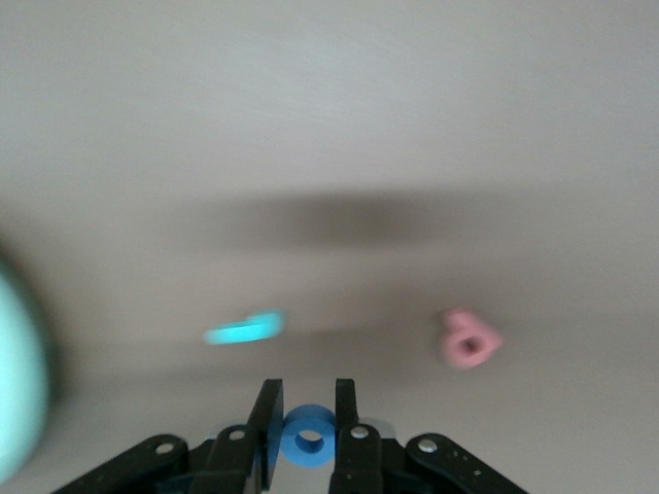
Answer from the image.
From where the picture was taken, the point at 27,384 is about 214 millimeters away.
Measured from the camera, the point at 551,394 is 236 millimeters away.
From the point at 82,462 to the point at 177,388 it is 86 millimeters.
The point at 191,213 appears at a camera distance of 211 millimeters.
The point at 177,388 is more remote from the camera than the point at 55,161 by 33 millimeters.
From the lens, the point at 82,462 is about 252 millimeters away.
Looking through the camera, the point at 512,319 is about 224 millimeters away.
